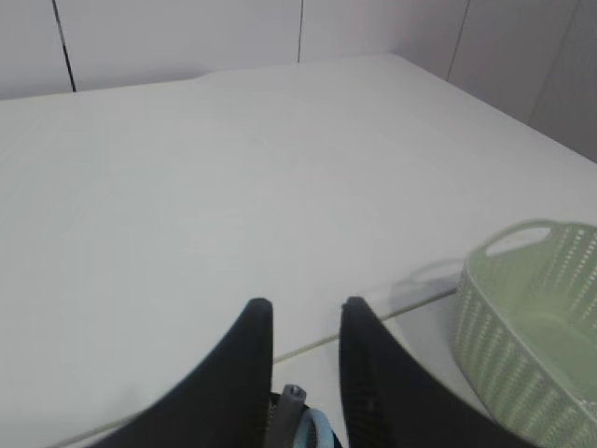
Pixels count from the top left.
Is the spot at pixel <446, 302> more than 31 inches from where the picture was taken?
no
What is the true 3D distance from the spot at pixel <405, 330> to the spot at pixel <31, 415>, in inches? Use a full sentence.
The distance of the spot at pixel <405, 330> from the spot at pixel <31, 415> is about 11.3 inches.
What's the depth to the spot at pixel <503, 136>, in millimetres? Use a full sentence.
From the viewpoint of this photo, the spot at pixel <503, 136> is 699 millimetres away.
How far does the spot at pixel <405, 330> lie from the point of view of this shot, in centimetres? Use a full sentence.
The z-distance from the camera to the spot at pixel <405, 330> is 39.3 centimetres.
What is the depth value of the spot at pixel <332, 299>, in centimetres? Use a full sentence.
The estimated depth of the spot at pixel <332, 299> from the camera is 41.6 centimetres.
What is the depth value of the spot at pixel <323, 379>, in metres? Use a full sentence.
Seen from the camera, the spot at pixel <323, 379> lies at a depth of 0.348 metres.
